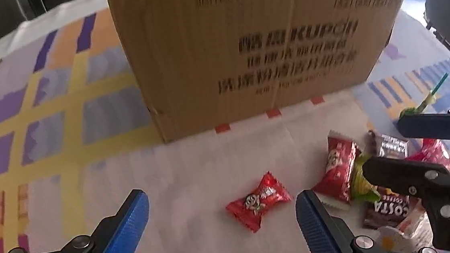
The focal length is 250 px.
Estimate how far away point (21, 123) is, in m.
0.239
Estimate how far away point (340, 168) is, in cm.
17.1
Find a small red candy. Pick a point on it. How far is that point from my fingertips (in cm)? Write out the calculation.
Where the fingertips would meet: at (221, 193), depth: about 13.1 cm
Small red candy: at (259, 200), depth: about 16.6 cm
Forward = object depth - fingertip depth = 16.6 - 13.1 = 3.5 cm
Right of the fingertips: about 2.6 cm
Down from the fingertips: about 1.5 cm
Total distance = sqrt(forward^2 + right^2 + down^2) = sqrt(3.5^2 + 2.6^2 + 1.5^2) = 4.6 cm
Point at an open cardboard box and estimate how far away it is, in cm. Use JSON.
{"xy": [257, 33], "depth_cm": 14.4}
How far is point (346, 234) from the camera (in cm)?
7.6
